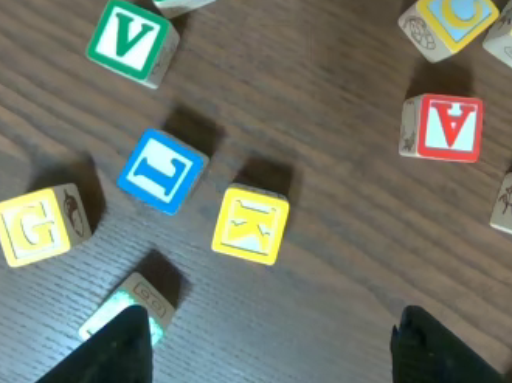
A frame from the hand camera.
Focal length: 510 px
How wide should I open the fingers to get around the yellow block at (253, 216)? 1.2 inches
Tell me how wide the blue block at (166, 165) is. 1.2 inches
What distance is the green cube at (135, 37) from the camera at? 8.9 inches
